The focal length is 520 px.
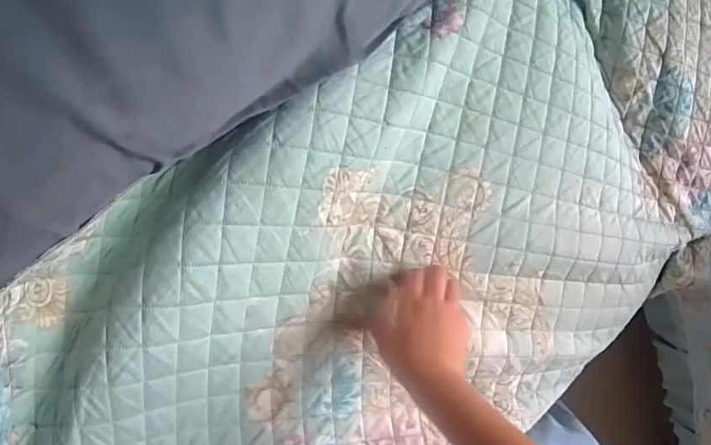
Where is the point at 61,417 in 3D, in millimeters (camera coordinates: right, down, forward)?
(-261, 150, 379)

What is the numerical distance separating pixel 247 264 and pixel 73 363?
0.18 meters

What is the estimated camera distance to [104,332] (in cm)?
39.4

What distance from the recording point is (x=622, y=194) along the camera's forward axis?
590 millimetres

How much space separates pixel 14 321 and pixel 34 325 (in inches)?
0.90

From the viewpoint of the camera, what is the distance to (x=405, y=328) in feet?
1.53

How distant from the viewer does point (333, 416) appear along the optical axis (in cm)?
52.1

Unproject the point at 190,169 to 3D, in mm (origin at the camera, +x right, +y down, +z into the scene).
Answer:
(-146, -51, 450)

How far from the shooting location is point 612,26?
56.8 centimetres

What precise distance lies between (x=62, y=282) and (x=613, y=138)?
2.020 ft

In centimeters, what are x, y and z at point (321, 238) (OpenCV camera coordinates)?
(-3.1, 1.4, 47.8)

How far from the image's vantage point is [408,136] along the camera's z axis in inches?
19.49

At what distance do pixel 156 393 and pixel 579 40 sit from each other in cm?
58.4

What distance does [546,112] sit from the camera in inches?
21.16

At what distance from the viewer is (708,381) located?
30.36 inches

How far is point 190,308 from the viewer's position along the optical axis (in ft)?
1.38
